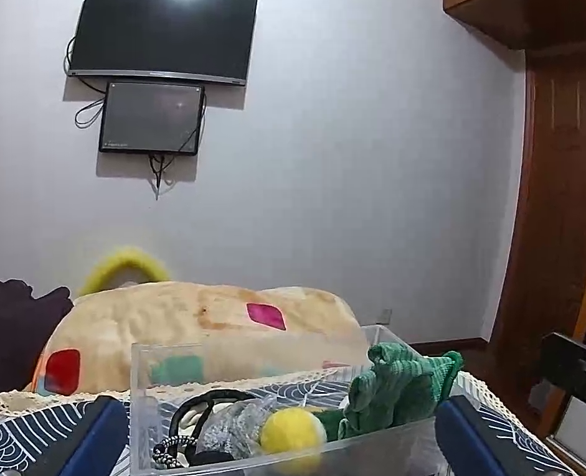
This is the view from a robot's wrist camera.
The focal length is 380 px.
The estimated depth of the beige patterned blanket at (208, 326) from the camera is 0.743 m.
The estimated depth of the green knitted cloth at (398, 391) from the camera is 0.220 m.
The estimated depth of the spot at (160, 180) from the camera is 1.483 m.
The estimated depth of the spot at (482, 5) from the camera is 1.623 m.
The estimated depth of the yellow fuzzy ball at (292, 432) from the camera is 0.218 m.
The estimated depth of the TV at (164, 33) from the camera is 1.324 m.
